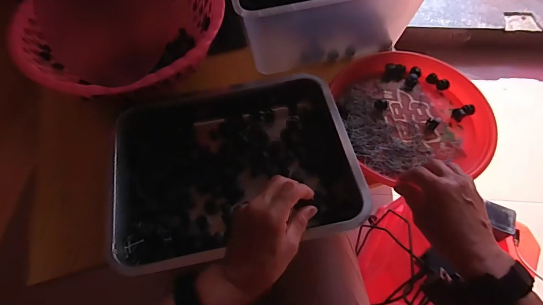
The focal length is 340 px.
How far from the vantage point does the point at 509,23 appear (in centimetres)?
120.4

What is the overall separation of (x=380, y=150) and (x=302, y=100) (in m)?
0.14

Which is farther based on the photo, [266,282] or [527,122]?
[527,122]

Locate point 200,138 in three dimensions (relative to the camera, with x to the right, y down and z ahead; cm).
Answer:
(-10.1, -2.0, 48.6)

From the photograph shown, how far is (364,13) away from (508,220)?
451 mm

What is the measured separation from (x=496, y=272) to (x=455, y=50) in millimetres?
1145

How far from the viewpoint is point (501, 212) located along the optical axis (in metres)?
0.62

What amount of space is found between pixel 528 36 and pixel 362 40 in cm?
101.2

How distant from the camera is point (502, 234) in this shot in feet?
2.05

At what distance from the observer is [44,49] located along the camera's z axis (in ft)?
1.66

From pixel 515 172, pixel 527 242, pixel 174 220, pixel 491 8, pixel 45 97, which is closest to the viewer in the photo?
pixel 174 220

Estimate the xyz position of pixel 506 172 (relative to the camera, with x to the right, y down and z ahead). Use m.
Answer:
(0.766, 0.067, 1.101)

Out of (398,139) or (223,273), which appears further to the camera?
(398,139)

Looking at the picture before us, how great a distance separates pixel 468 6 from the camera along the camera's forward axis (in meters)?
1.22

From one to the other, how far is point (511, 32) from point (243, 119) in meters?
1.19

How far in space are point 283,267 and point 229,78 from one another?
0.32 metres

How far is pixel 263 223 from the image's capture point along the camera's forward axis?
0.32 metres

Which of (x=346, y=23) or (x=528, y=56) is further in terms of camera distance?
(x=528, y=56)

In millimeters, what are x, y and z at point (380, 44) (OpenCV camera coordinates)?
(187, -184, 578)

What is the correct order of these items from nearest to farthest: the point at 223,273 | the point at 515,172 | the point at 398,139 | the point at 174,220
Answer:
1. the point at 223,273
2. the point at 174,220
3. the point at 398,139
4. the point at 515,172

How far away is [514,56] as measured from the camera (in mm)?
1265

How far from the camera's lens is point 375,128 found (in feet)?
1.62

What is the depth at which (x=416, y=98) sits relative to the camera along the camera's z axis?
20.68 inches
